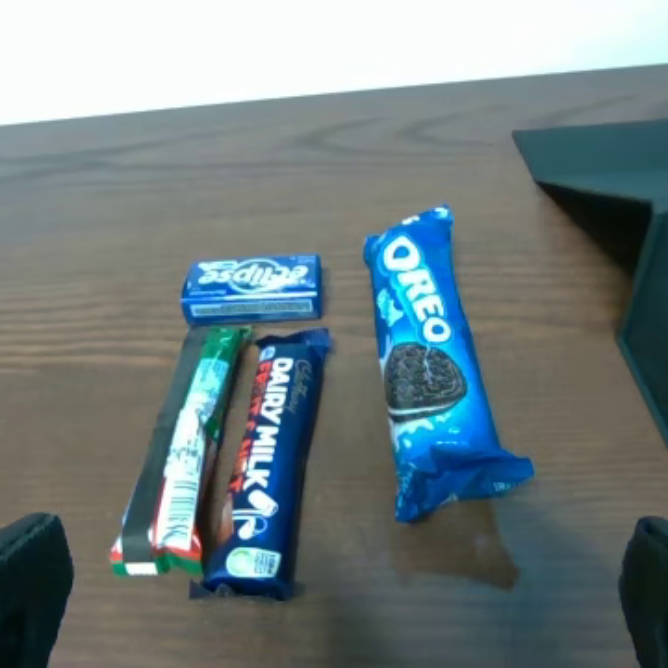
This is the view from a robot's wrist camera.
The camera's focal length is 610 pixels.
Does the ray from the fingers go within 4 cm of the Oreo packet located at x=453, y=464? no
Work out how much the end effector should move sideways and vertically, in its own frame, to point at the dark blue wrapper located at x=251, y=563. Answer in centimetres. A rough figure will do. left: 3 cm / down: 10 cm
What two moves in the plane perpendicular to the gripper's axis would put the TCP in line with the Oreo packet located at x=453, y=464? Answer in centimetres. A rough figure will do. right: 4 cm / down: 7 cm
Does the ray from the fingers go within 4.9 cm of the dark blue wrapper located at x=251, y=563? no
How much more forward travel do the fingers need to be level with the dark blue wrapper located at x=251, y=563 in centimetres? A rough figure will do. about 9 cm
